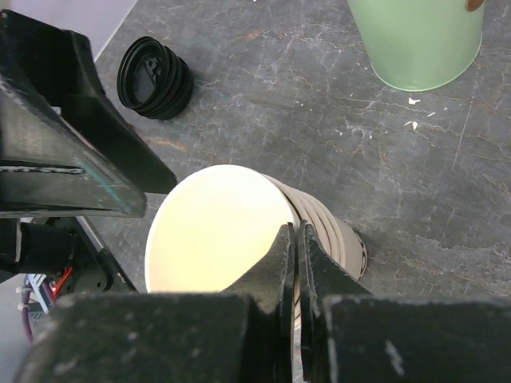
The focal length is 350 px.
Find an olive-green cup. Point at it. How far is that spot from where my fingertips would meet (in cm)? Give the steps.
Where the fingertips would meet: pixel (298, 231), depth ≈ 15.0 cm
Olive-green cup: pixel (419, 33), depth ≈ 25.8 cm
Forward = object depth − fingertip depth = 25.8 − 15.0 = 10.8 cm
Right of the fingertips ≈ 9.0 cm
Down from the fingertips ≈ -13.6 cm
Total distance = √(forward² + right² + down²) = √(10.8² + 9.0² + (-13.6)²) = 19.6 cm
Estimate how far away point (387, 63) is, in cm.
30.9
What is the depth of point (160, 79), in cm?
42.2
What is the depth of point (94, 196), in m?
0.18
